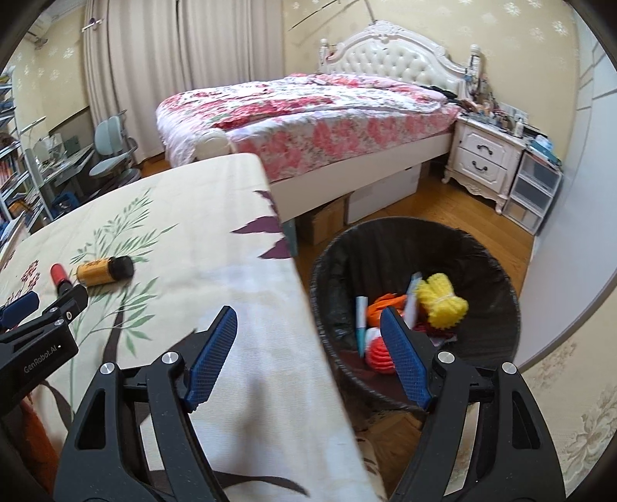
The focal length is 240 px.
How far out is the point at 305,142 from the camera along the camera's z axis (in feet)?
2.376

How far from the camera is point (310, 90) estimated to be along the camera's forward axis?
3.610ft

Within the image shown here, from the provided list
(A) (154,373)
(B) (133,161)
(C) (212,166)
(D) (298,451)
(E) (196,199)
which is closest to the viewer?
(A) (154,373)

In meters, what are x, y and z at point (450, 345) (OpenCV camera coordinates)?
(0.199, 0.136, 0.274)

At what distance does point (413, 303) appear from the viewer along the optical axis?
1.048 feet

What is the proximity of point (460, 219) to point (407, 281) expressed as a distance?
123.3cm

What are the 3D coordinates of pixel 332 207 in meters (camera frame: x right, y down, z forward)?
(0.106, -0.189, 1.059)

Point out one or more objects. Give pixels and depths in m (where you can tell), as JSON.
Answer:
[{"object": "table", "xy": [216, 239], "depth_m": 0.215}, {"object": "yellow foam net", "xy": [443, 301]}, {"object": "black trash bin", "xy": [472, 273], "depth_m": 0.302}, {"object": "orange bottle", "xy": [101, 270]}, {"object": "red bottle", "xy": [58, 274]}, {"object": "white nightstand", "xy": [486, 158], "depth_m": 1.218}]

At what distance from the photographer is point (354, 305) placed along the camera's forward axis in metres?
0.322

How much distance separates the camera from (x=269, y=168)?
703mm

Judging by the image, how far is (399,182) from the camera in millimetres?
1301

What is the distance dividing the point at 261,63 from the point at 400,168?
2.556 metres

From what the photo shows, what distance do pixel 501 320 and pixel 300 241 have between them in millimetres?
967

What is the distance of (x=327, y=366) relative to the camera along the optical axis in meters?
0.138

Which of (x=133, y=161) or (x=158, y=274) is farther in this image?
(x=133, y=161)

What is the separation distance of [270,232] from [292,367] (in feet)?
0.425

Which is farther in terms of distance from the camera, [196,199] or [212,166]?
[212,166]

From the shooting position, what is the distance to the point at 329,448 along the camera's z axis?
0.319 feet
